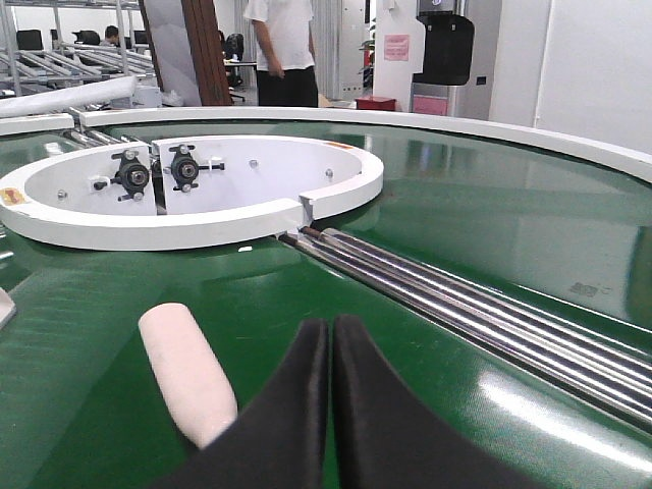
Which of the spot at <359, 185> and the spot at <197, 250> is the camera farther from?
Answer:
spot at <359, 185>
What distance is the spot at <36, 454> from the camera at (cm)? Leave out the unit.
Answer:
32.7
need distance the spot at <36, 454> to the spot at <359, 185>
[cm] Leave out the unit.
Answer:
55.3
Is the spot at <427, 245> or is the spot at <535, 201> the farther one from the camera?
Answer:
spot at <535, 201>
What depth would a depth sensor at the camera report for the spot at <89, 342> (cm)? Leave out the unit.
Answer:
44.6
